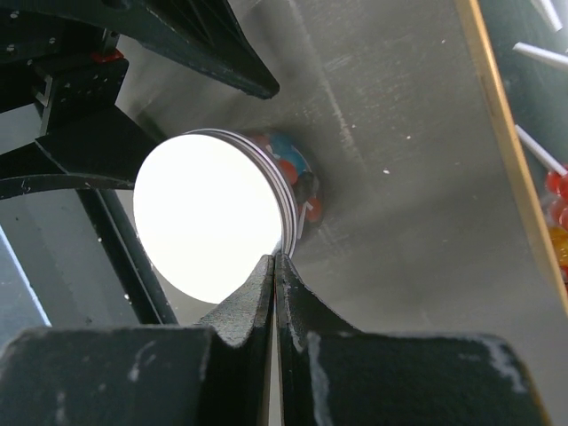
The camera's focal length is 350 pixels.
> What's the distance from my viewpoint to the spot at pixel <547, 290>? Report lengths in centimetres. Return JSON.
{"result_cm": 17}
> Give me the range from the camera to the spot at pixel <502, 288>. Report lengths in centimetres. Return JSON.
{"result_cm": 18}
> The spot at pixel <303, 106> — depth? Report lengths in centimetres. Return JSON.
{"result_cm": 20}
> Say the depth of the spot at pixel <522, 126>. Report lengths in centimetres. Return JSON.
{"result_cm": 16}
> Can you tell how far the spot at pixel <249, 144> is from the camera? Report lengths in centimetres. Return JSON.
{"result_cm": 15}
